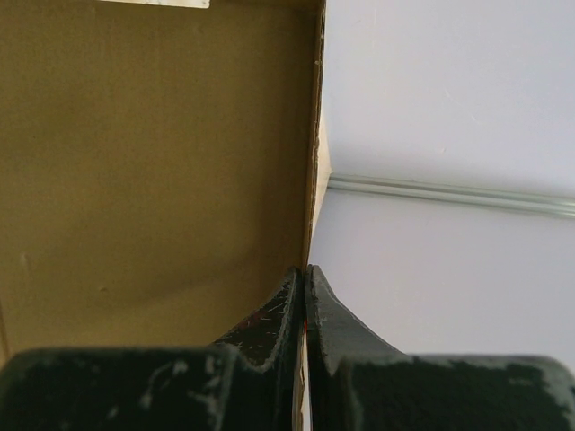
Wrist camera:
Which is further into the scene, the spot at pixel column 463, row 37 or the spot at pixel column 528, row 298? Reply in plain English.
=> The spot at pixel column 528, row 298, I'd say.
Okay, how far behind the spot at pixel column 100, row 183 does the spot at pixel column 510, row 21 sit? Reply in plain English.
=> by 31.8 centimetres
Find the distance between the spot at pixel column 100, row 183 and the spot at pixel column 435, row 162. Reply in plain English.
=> 67.1 centimetres or so.
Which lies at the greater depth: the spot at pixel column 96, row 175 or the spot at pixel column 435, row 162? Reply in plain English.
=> The spot at pixel column 435, row 162 is farther.
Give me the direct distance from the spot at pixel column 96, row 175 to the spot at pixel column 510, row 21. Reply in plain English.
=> The distance is about 53.2 centimetres.
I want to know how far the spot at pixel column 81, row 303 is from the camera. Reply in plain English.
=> About 16.2 centimetres from the camera.
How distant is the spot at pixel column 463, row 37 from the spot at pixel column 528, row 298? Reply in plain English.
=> ~43.9 centimetres
